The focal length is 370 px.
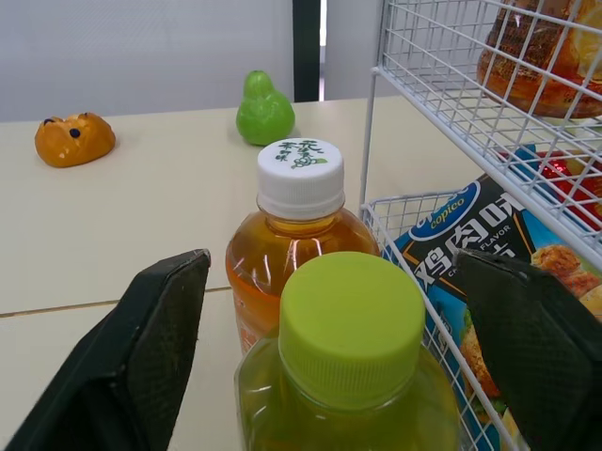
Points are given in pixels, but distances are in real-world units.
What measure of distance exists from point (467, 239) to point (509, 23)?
0.106m

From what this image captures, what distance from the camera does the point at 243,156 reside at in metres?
0.452

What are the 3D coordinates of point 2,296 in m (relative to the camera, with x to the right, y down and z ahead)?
(-0.229, 0.054, 0.279)

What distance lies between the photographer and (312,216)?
12.5 cm

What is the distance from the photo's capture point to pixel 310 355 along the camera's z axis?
65 mm

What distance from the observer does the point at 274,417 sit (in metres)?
0.080

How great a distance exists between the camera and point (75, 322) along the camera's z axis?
0.258m

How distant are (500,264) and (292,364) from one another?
0.051m

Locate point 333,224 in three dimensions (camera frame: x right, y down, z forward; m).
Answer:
(0.011, 0.000, 0.132)

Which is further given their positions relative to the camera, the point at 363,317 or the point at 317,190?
the point at 317,190

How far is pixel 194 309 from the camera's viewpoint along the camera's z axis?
86 millimetres

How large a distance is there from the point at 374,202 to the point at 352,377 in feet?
0.758

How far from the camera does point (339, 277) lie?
7.6cm

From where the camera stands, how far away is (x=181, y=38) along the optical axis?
66.0 cm

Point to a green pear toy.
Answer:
[264, 112]

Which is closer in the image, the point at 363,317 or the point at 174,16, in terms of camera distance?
the point at 363,317

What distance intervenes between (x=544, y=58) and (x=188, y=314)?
19.1 centimetres

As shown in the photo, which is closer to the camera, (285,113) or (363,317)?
(363,317)
